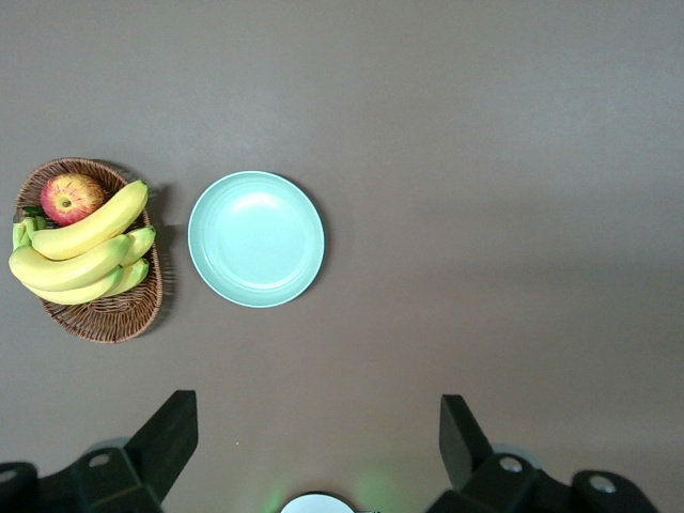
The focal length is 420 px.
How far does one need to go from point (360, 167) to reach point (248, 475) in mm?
558

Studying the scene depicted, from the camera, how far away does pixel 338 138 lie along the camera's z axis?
0.578 meters

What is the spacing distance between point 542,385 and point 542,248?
0.716 feet

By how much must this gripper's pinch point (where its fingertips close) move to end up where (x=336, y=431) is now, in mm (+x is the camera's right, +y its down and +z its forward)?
(-5, 220, 521)

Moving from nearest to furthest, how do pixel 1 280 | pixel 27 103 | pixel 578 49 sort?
pixel 578 49 → pixel 27 103 → pixel 1 280

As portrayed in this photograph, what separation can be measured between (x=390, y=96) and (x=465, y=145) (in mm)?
122

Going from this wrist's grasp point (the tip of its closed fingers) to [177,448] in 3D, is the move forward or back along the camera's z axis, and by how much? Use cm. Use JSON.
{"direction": "back", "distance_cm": 3.0}

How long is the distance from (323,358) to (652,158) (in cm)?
54.7

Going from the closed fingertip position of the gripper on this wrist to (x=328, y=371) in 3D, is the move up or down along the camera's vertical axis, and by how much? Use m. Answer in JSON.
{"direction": "down", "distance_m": 0.113}

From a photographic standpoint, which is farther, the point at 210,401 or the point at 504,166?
the point at 210,401

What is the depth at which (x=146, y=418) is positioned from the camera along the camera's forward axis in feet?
2.318

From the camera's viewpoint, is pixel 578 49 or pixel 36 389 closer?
pixel 578 49

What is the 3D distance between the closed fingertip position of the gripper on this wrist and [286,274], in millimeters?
465

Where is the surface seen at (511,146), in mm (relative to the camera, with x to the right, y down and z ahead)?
(227, -156, 564)

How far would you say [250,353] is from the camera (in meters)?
0.663

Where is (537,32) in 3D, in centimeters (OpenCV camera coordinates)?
(24.8, -29.5, 53.0)

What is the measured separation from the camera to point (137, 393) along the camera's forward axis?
696 mm

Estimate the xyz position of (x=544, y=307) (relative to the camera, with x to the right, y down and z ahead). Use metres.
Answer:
(0.296, 0.069, 0.613)

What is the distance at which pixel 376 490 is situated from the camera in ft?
2.320

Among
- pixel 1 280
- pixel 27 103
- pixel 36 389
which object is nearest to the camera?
pixel 27 103

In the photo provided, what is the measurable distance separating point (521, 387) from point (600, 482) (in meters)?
0.608

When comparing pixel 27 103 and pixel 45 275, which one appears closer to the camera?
pixel 45 275

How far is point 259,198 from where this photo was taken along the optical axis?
600 millimetres

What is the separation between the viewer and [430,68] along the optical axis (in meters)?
0.549

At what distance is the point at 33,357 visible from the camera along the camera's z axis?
69.1cm

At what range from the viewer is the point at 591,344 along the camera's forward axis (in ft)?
2.038

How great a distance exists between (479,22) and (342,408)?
595 millimetres
